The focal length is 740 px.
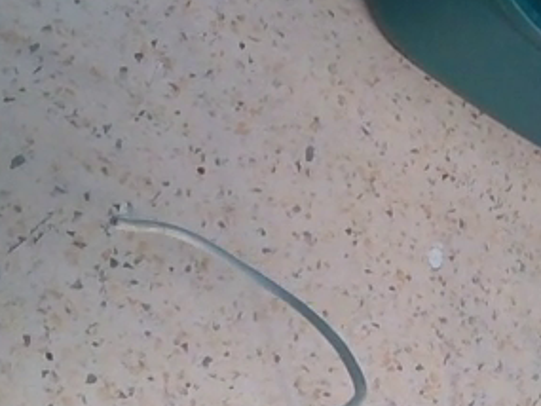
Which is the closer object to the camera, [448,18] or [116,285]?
[116,285]

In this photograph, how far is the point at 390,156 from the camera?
0.878 feet

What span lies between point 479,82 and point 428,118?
2.4cm

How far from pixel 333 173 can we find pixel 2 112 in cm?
10.8

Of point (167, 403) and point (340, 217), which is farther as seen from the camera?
point (340, 217)

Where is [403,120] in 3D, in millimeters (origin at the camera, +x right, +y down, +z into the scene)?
(49, -30, 274)

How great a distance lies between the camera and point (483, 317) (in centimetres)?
27.8

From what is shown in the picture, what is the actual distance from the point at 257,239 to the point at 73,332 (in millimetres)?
64

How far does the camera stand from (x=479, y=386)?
27.1 cm

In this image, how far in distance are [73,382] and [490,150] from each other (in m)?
0.19

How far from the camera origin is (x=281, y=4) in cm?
25.4

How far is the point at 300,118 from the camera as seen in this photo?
0.25 metres

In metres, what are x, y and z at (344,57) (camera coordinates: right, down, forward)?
(0.026, -0.051, 0.264)

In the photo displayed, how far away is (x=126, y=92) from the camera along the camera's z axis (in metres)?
0.22

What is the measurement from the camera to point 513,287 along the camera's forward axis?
28.9 centimetres

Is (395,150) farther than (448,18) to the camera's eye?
Yes

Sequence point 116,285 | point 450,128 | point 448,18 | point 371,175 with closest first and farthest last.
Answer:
point 116,285 → point 448,18 → point 371,175 → point 450,128

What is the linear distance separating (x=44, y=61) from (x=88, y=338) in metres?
0.08

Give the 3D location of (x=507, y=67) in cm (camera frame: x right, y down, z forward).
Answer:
(8.0, -4.5, 24.8)

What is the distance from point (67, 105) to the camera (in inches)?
8.22

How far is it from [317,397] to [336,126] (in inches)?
3.62

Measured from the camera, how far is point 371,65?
270mm

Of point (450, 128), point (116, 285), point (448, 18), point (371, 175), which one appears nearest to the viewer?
point (116, 285)
